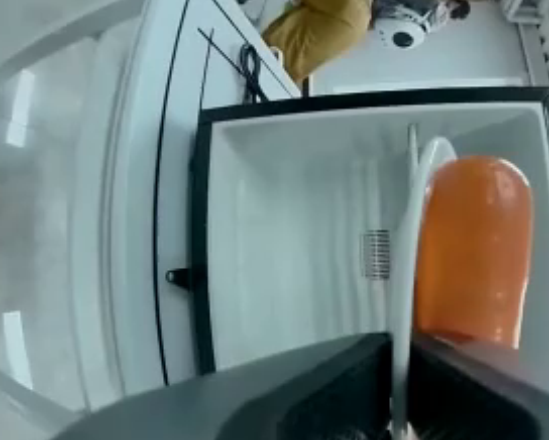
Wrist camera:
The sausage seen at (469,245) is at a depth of 0.091m.
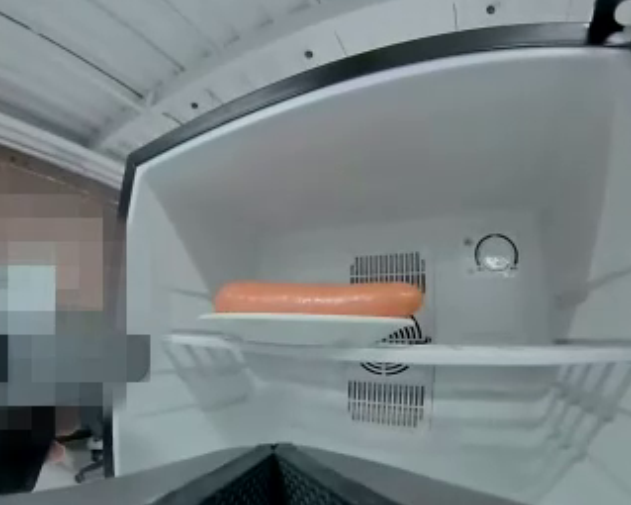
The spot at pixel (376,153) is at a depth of 0.226m.
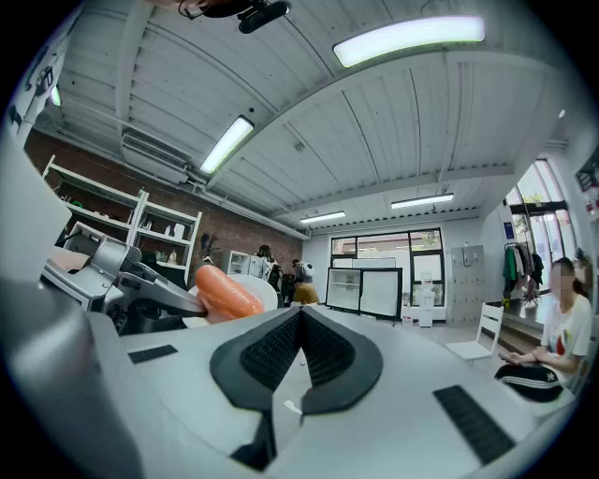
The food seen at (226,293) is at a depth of 0.159m.
